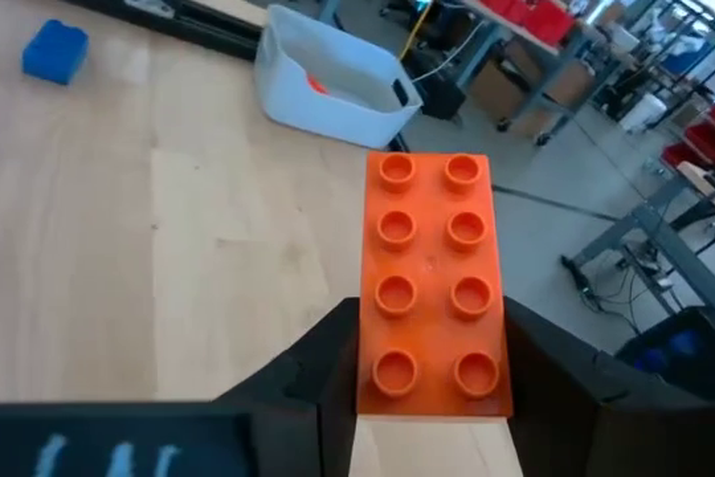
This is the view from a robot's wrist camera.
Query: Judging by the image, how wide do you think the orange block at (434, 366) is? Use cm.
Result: 3.0cm
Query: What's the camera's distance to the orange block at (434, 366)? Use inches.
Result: 3.4in
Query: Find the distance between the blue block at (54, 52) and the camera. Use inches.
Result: 14.3in
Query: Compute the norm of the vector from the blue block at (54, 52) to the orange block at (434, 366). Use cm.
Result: 44.4cm
